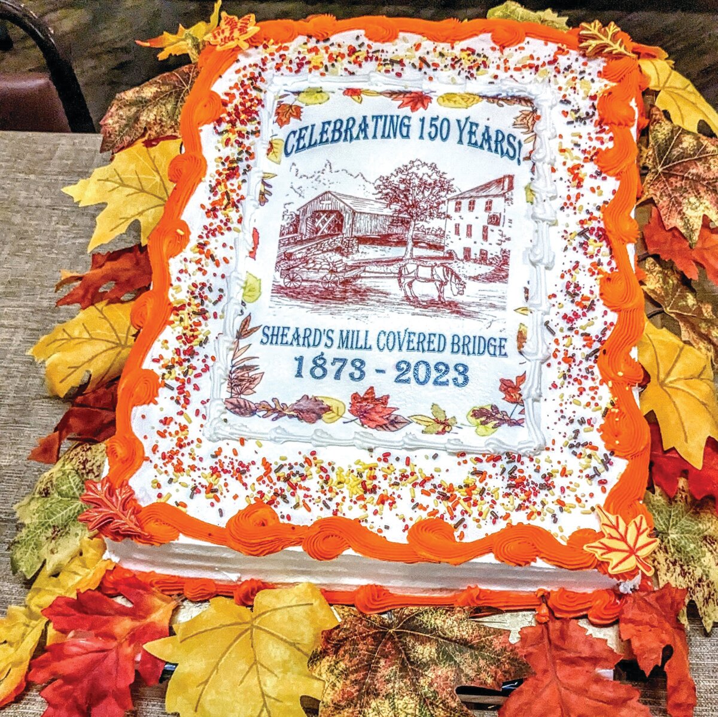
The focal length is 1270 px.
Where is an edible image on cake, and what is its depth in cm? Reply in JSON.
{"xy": [389, 273], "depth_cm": 74.9}
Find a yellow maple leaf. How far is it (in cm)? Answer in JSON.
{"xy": [128, 189], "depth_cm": 82.0}
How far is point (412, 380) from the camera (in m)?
0.726
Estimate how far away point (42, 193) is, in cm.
93.9
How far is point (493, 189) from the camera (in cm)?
76.5
